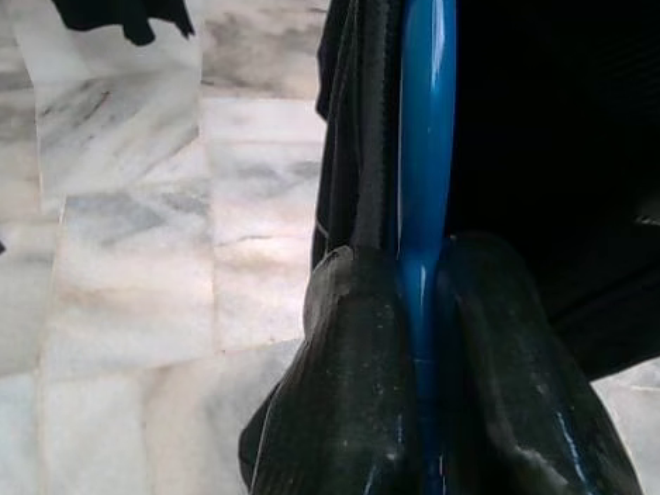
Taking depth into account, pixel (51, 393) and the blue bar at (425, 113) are 36.9 inches apart.
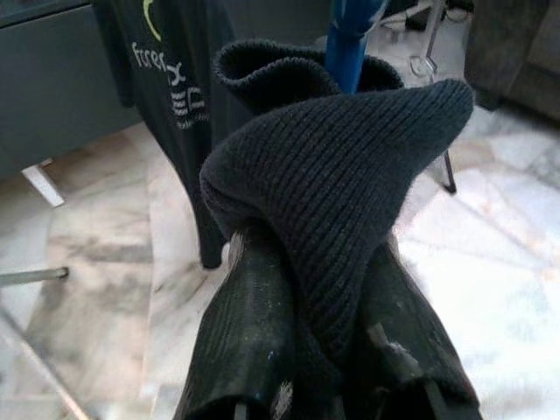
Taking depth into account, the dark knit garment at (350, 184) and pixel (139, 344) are 35.6 inches apart.
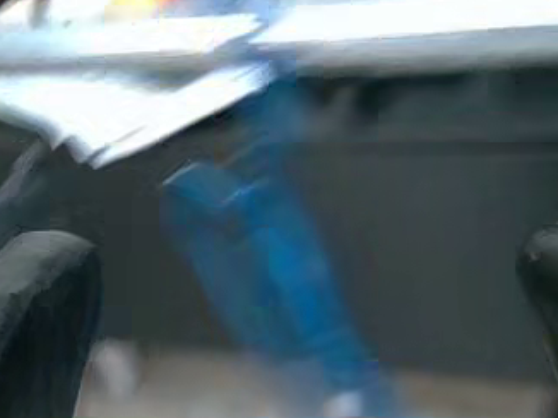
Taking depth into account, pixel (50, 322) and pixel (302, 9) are 4.1 inches apart.
